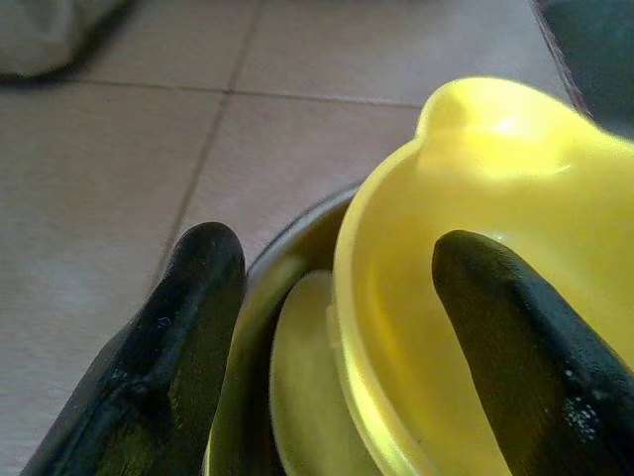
Operator: What's the z-distance of the yellow bowl near <475, 198> from the camera, in inches?
Robot: 6 inches
Operator: From this vantage point, how far off is pixel <169, 159>, in inches?
Robot: 8 inches
Operator: Of pixel <5, 157> and pixel <297, 65>, which lies nearer to the camera?
Robot: pixel <5, 157>
Operator: I'm checking: pixel <209, 286> further than 5 inches from the camera?
Robot: no
Operator: How far off is pixel <493, 288> from whoever took this picture, in inches?
Robot: 3 inches
Operator: I'm wondering how far pixel <297, 65> is from the yellow bowl near <475, 198>. Answer in inches.
Robot: 6 inches
Operator: Which is closest to the camera between pixel <248, 104> and pixel <551, 345>?
Robot: pixel <551, 345>
